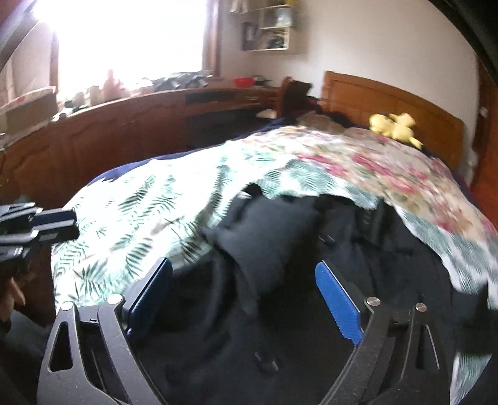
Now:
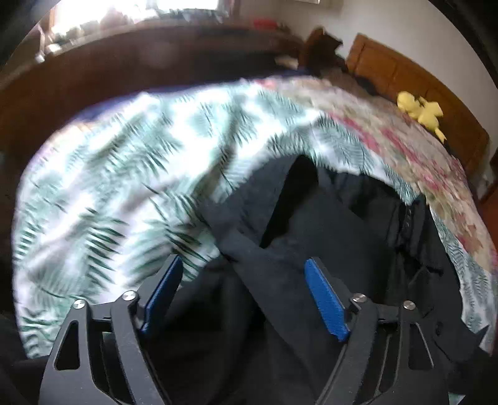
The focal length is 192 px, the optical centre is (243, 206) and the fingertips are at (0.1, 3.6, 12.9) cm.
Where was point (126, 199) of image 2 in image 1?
[153, 227]
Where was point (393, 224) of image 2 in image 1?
[351, 224]
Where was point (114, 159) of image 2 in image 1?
[138, 204]
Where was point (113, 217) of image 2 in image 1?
[144, 237]
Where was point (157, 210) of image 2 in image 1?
[174, 232]
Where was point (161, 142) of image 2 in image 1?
[170, 192]
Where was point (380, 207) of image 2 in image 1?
[336, 213]
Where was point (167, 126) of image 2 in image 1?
[173, 181]
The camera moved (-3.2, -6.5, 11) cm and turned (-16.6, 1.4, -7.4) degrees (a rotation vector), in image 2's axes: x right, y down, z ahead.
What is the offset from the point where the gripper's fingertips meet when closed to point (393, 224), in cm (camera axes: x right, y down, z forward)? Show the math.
Same point in image 1: (351, 224)
Lens distortion: too large to triangulate
Depth: about 22.9 cm
Right of the camera: about 23.5 cm
Down from the camera: about 2.9 cm
From the fingertips = (right, down, depth) - fingertips = (23.5, 2.9, 22.9) - (0.1, 3.6, 12.9) = (23.4, -0.7, 10.0) cm
Between the fingers? no
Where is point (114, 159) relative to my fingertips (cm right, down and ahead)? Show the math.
Same point in image 1: (138, 204)
Lens distortion: too large to triangulate
Depth: about 21.8 cm
Right of the camera: about -18.1 cm
Down from the camera: about -6.5 cm
From the fingertips = (right, down, depth) - fingertips = (-18.1, -6.5, 21.8) - (0.1, 3.6, 12.9) = (-18.2, -10.1, 8.9) cm
Between the fingers? no
